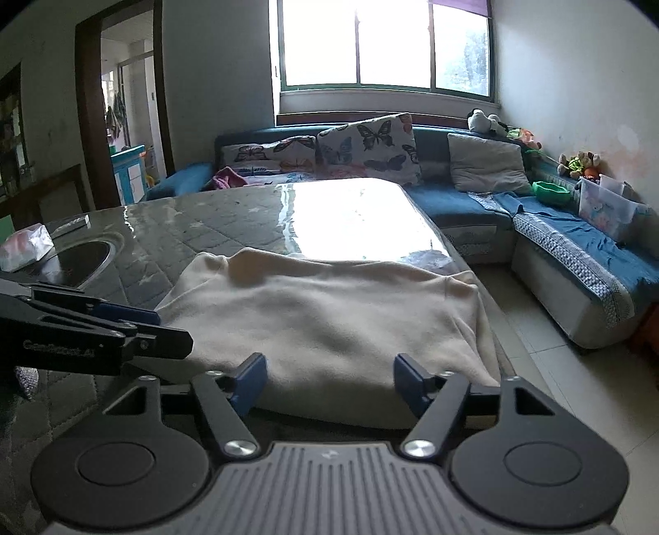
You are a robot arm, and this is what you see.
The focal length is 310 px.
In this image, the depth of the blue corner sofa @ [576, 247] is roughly 39.9 inches.
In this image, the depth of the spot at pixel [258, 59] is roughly 62.9 inches.
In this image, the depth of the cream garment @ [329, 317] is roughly 8.5 inches.
